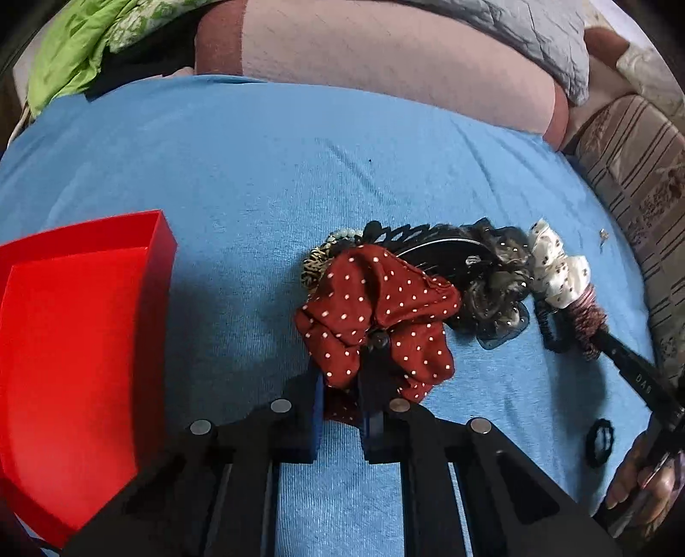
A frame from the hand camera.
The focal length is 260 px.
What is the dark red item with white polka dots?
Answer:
It is a fabric hair scrunchie.
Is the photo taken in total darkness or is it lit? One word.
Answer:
Lit
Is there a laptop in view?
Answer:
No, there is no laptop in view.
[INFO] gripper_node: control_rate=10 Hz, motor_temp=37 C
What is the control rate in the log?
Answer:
The control rate is 10 Hz.
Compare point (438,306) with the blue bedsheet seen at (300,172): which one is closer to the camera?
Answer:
point (438,306)
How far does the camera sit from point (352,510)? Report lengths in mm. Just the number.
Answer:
107
